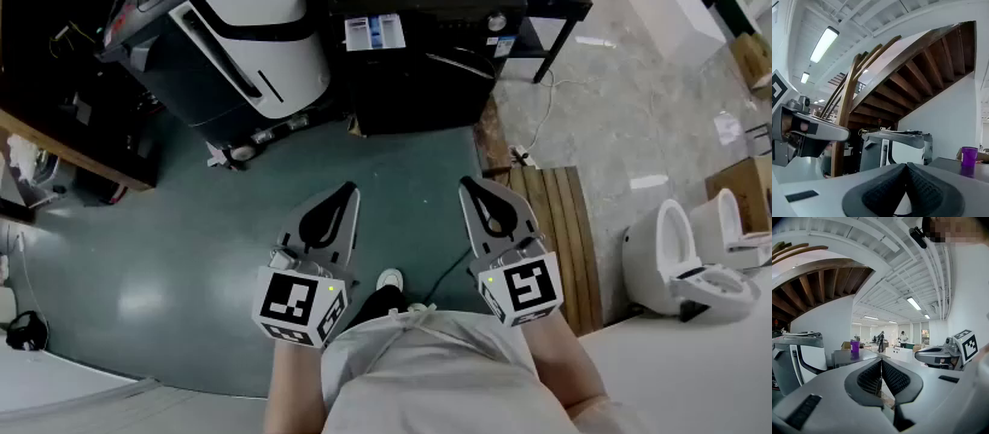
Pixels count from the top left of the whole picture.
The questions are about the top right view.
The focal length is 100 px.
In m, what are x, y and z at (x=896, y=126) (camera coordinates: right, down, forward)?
(0.399, 0.462, 2.533)

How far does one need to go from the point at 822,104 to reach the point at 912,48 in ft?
15.947

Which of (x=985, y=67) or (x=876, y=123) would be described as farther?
(x=876, y=123)

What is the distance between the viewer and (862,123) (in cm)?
218.8

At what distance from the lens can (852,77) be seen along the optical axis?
177.9 cm

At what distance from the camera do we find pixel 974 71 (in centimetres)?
147.0

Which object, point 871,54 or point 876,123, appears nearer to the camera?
point 871,54

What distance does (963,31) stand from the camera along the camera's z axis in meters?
0.903

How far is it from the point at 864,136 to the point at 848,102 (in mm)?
786

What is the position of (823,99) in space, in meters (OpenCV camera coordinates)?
(-2.452, -0.408, 4.315)

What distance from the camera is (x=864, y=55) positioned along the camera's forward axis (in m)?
1.801

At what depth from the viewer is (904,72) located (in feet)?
4.687

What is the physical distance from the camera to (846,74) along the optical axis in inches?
81.43

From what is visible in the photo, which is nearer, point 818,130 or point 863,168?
point 818,130

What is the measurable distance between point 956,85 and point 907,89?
117.1cm

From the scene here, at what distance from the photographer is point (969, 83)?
1547mm

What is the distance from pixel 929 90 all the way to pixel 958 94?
2.109 ft
